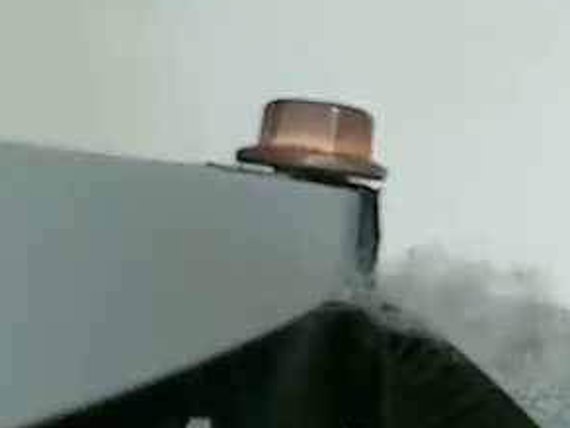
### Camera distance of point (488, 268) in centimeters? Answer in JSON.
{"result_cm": 47.5}

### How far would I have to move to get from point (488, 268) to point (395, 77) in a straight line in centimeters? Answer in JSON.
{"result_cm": 11.5}

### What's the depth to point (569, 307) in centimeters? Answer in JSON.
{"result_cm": 46.0}

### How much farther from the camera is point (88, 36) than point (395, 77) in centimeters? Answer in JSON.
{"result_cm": 8.0}

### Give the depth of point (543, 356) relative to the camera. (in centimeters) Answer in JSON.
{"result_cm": 41.7}

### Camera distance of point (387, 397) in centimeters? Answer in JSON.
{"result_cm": 11.0}

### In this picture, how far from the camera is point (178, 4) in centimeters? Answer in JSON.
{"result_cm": 50.7}

